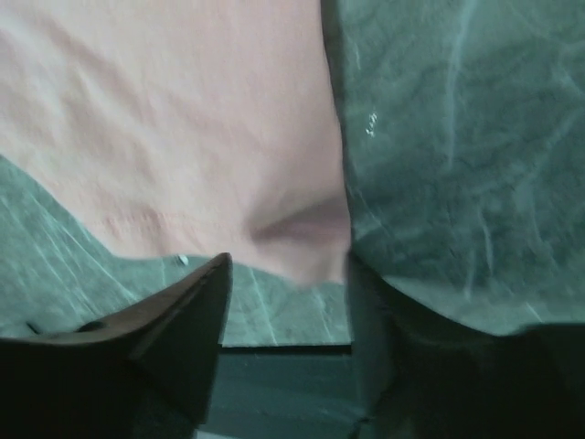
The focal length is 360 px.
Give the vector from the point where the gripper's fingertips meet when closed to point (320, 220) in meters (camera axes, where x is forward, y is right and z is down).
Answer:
(-0.006, 0.013, -0.017)

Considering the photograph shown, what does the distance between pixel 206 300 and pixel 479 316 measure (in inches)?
4.08

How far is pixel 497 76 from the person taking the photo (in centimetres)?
9.0

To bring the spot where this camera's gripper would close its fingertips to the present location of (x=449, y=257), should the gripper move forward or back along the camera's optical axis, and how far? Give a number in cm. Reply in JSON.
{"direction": "back", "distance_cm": 2.0}

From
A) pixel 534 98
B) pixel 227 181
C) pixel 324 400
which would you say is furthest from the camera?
pixel 324 400

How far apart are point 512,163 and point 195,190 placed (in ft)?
0.41

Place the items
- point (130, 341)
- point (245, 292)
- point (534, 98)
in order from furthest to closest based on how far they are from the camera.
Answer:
point (245, 292)
point (534, 98)
point (130, 341)

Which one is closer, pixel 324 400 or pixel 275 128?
pixel 275 128

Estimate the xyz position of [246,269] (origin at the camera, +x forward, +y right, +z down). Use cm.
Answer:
(18.4, -2.7, 2.6)

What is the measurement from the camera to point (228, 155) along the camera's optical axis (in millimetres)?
142

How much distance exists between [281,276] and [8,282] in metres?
0.35

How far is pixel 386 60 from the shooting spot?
9.9 centimetres

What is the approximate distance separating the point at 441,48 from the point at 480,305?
3.72 inches

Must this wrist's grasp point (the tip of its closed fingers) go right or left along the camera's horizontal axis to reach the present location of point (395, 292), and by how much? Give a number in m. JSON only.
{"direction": "right", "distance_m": 0.032}

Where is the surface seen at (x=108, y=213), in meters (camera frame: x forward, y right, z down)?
(0.191, -0.102, -0.002)

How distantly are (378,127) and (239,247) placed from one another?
0.09 metres

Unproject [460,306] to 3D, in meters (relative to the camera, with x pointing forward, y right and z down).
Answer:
(0.140, 0.063, 0.035)

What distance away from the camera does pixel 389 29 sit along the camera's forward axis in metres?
0.09

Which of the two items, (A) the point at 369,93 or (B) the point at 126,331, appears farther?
(A) the point at 369,93

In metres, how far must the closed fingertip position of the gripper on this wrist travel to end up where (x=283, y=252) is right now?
0.01

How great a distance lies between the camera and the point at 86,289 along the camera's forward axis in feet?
0.94

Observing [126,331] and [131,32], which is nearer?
[126,331]

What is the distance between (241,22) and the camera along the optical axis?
10.8 cm

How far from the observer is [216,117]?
13.4 cm

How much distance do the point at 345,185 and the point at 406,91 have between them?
39mm

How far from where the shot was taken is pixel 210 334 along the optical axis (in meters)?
0.12

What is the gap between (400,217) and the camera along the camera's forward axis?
12.7cm
